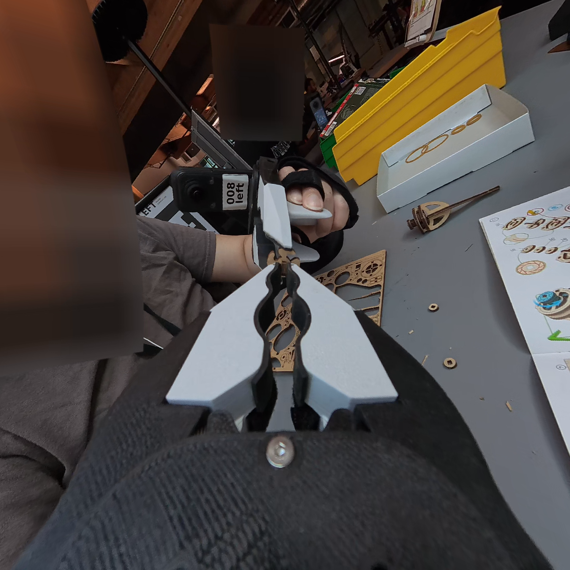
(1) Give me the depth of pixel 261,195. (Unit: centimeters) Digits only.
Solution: 19.3
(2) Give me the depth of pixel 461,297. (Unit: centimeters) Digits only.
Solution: 20.2
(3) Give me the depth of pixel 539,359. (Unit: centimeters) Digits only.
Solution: 14.1
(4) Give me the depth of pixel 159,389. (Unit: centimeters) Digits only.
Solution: 6.6
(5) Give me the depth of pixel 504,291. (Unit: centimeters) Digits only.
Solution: 18.3
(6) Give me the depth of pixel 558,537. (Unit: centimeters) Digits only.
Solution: 10.2
